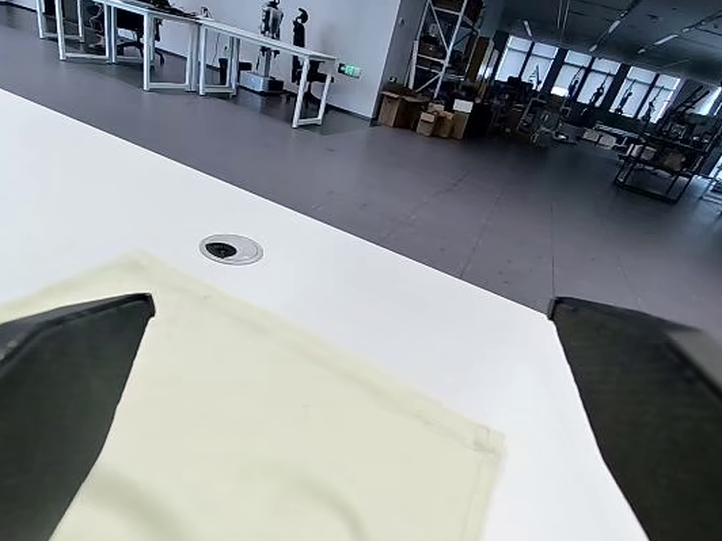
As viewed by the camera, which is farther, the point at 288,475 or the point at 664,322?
the point at 288,475

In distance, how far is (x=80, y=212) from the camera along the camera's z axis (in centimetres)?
38.6

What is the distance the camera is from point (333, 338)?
0.32 metres

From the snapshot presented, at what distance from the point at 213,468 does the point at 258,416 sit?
0.127ft

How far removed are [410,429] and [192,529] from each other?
0.13m

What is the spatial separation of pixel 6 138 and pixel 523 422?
630 millimetres

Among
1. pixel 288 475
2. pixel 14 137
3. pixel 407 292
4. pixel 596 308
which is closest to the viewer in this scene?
pixel 596 308

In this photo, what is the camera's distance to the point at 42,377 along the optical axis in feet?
0.20

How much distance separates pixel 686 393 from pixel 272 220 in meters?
0.44

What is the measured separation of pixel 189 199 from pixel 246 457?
0.33 m

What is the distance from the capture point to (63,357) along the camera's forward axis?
0.216ft

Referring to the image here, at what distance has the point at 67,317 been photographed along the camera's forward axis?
68 mm

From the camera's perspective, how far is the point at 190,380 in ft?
0.81

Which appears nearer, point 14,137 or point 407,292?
point 407,292

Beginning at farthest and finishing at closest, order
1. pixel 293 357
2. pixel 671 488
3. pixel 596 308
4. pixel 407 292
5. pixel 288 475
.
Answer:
1. pixel 407 292
2. pixel 293 357
3. pixel 288 475
4. pixel 596 308
5. pixel 671 488

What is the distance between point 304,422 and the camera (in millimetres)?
242

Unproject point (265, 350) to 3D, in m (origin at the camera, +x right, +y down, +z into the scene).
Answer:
(-0.067, 0.056, 0.285)

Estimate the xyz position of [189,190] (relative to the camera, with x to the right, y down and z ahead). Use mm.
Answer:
(-202, -94, 485)

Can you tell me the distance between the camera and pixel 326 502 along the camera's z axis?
203 mm

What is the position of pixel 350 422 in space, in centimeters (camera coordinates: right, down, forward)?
(-0.6, 9.3, 25.0)

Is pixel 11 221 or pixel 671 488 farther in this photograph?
pixel 11 221

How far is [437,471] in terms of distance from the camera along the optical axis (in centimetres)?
23.5
